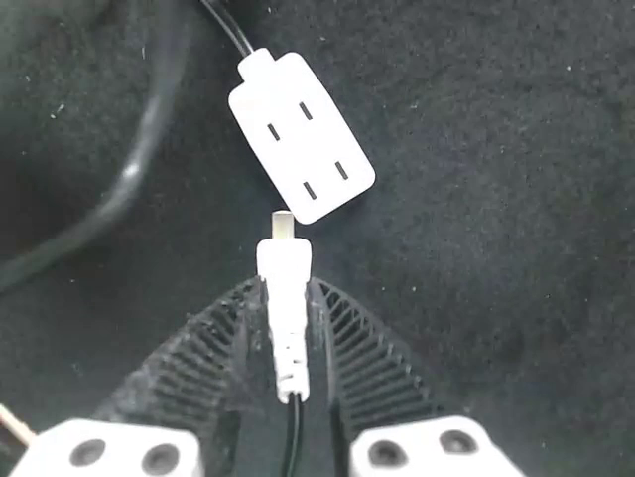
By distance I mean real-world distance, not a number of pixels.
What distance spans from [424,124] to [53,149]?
0.436 ft

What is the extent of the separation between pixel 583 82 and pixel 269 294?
0.132 m

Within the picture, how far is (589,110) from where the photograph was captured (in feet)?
0.526

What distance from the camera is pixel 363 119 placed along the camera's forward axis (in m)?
0.160

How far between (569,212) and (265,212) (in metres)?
0.113

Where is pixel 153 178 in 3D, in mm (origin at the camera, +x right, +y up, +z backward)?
(-58, 20, -164)

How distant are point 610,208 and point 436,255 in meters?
0.066

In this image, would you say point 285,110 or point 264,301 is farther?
point 285,110

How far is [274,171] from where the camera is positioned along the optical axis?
147 millimetres

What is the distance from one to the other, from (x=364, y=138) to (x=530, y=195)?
6.5 centimetres

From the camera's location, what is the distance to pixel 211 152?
0.162 m

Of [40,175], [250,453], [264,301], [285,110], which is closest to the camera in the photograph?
[264,301]

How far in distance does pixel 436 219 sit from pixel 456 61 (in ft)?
0.182

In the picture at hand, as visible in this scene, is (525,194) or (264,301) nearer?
(264,301)

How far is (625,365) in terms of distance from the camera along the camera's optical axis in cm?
18.2

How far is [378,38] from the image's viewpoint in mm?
154

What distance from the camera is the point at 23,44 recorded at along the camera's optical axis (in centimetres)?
15.3

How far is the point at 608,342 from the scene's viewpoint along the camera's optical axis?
0.179 meters

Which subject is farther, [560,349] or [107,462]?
[560,349]

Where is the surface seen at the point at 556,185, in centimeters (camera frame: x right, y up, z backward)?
(9.0, 1.7, -16.6)

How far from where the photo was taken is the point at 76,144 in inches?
6.36

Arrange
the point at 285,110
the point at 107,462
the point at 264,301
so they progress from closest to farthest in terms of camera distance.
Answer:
the point at 107,462 < the point at 264,301 < the point at 285,110

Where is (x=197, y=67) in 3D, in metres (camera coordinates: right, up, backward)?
(-0.039, 0.057, -0.156)
